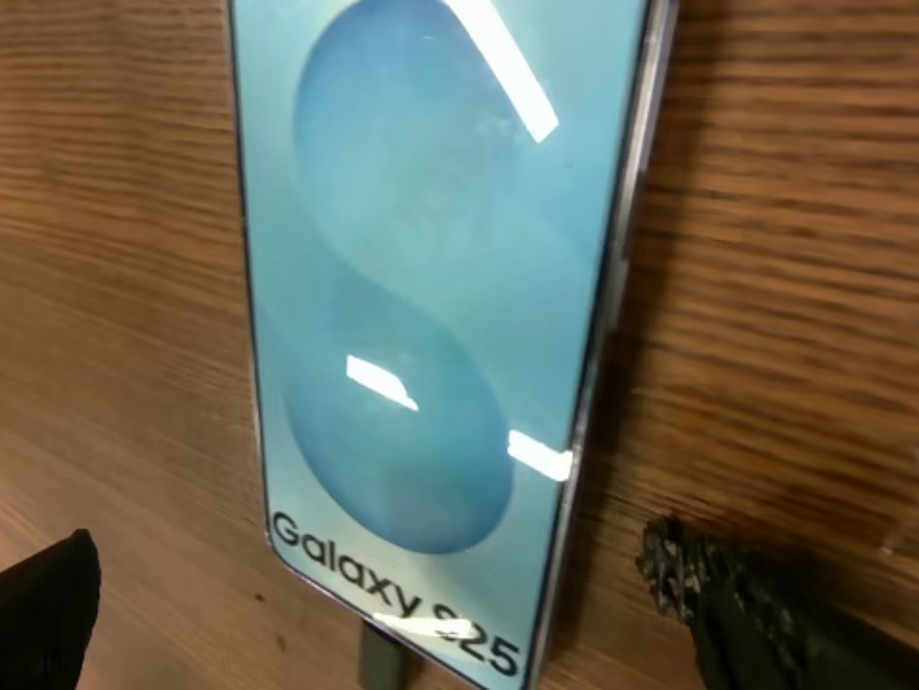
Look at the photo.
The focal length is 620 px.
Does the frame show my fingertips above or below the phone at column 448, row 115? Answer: below
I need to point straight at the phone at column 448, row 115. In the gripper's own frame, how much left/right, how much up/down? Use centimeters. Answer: right: 1 centimeter, up: 6 centimeters
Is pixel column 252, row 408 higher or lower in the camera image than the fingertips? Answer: higher
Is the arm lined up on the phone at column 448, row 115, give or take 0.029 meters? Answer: no
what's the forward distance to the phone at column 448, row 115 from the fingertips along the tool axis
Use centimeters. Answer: 2 centimeters
